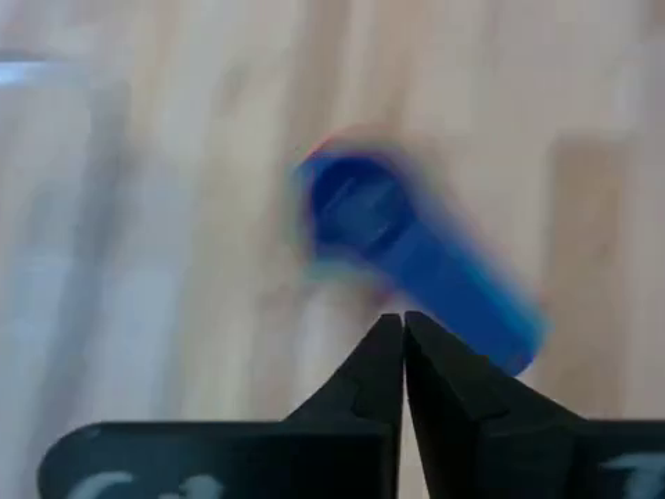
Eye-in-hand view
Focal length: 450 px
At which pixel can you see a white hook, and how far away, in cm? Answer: I'd need a view that shows the white hook, and this one doesn't.
Camera distance of the blue top cup near (356, 208)? (in cm) Answer: 27.2 cm.
Find the real distance, not the image one, between pixel (434, 68) and pixel (522, 114). (in cm) Answer: 6.4 cm.
